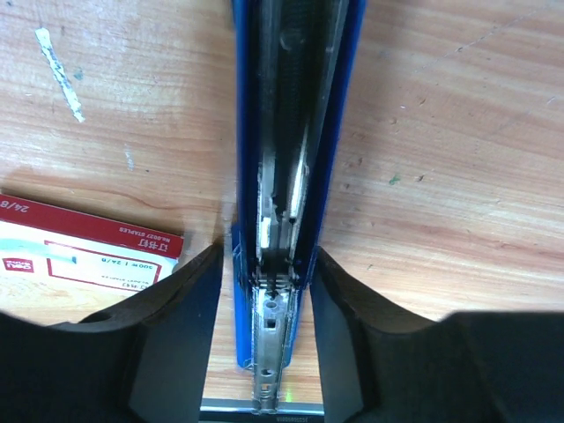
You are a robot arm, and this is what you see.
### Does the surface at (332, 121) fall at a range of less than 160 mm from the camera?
yes

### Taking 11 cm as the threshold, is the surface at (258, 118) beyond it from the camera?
no

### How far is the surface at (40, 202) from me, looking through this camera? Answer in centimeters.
About 12.7 cm.

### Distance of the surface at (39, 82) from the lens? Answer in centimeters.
9.3 cm, roughly.

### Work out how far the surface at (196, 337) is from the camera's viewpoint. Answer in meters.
That's 0.108 m.

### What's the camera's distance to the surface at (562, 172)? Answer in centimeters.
Looks like 12.2 cm.

